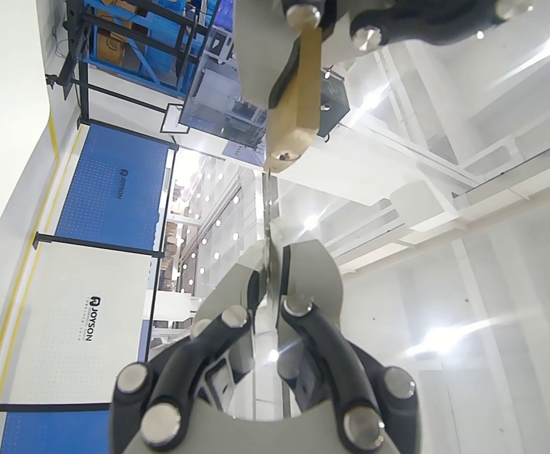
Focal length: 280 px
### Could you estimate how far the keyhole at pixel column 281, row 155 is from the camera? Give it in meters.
0.107 m.

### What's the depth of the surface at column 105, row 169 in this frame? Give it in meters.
2.701 m.

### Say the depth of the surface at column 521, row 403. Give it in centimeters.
327.6 cm.

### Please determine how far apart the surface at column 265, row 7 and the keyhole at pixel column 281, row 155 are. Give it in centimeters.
4.6 cm.

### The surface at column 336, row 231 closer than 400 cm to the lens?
No.

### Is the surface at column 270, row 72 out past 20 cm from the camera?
No.

